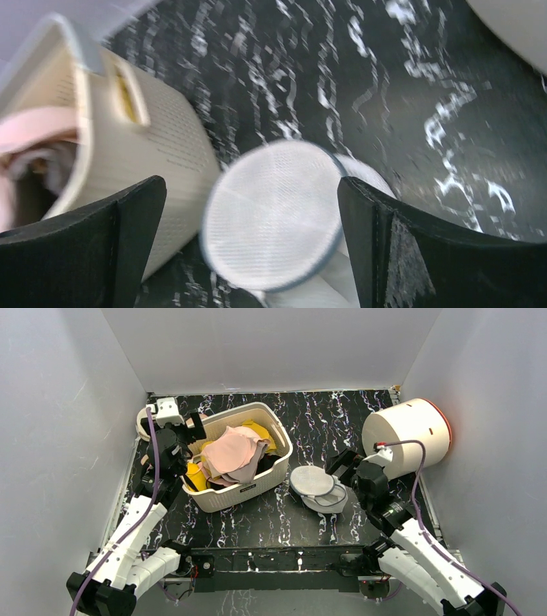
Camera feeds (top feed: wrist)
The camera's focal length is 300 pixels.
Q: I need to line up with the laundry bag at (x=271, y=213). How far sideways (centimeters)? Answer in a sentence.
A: Laterally, the laundry bag at (x=271, y=213) lies away from the gripper tips by 1.3 cm to the right.
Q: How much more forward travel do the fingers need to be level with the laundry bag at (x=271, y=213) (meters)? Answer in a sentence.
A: The forward distance from the fingertips along the gripper's pointing direction to the laundry bag at (x=271, y=213) is 0.058 m.
